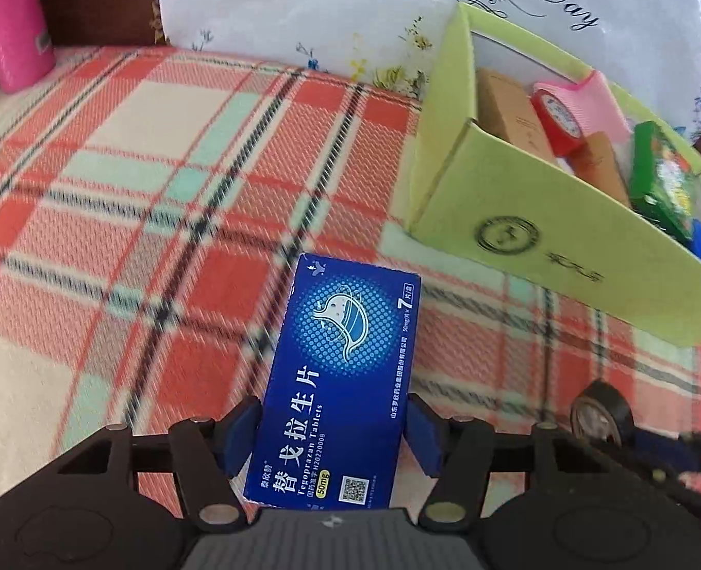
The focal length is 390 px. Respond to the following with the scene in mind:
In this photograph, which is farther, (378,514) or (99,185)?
(99,185)

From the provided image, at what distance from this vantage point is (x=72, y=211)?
0.176 meters

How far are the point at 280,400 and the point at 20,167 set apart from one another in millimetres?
239

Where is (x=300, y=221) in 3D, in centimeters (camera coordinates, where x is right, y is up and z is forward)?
(-2.7, 3.4, 20.1)

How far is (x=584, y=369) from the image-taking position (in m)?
0.205

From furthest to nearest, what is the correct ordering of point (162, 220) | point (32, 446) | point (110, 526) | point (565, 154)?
point (565, 154), point (162, 220), point (32, 446), point (110, 526)

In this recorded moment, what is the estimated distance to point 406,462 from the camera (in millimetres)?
163

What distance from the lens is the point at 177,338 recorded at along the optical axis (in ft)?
0.537

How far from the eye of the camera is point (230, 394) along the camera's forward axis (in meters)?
0.159

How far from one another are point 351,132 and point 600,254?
6.73 inches

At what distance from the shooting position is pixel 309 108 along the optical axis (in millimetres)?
245

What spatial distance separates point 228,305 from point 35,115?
0.239 metres

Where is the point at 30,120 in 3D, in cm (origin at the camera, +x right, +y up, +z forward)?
(-24.6, 13.5, 19.9)

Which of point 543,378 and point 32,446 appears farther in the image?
point 543,378

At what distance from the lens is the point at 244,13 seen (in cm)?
24.1

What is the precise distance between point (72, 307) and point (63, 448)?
7.1 cm

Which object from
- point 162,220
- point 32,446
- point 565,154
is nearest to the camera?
point 32,446

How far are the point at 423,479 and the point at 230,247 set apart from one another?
14.8 centimetres

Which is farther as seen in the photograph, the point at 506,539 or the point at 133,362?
the point at 133,362

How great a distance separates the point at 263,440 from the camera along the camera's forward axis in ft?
0.407

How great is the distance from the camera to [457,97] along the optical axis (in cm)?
16.3

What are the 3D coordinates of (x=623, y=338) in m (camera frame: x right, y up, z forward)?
(0.199, -0.035, 0.224)

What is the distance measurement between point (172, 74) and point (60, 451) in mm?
268
